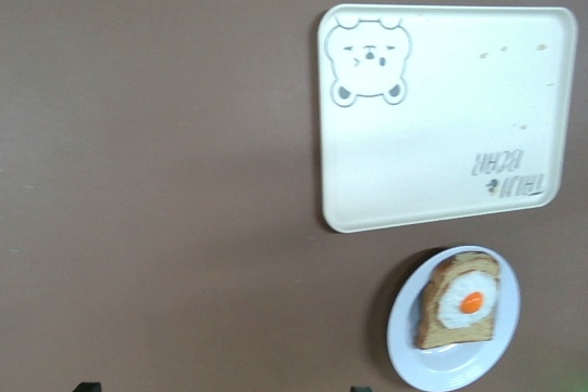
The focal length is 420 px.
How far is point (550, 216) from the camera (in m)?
0.640
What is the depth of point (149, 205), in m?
0.475
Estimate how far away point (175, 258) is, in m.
0.496
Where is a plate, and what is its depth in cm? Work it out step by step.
Pixel: (443, 369)
Edges: (398, 373), (508, 264)
Span in pixels = √((508 − 398)² + (373 − 264)²) = 155 px
Real span ≈ 21.7 cm
Distance = focal length × real span / span in pixels = 420 × 21.7 / 155 = 58.8 cm
